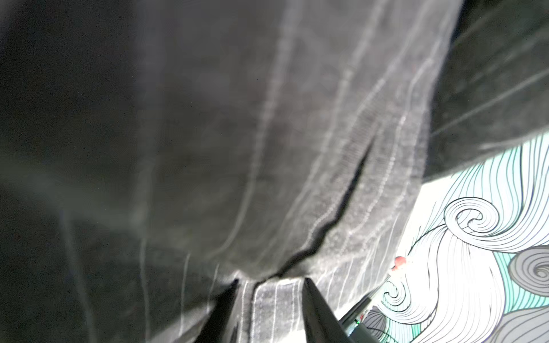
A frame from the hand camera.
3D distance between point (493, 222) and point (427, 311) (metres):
0.310
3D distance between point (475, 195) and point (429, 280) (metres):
0.265
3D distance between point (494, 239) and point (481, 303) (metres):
0.166
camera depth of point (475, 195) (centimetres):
50.4
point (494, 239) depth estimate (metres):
0.483
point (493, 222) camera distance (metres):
0.484
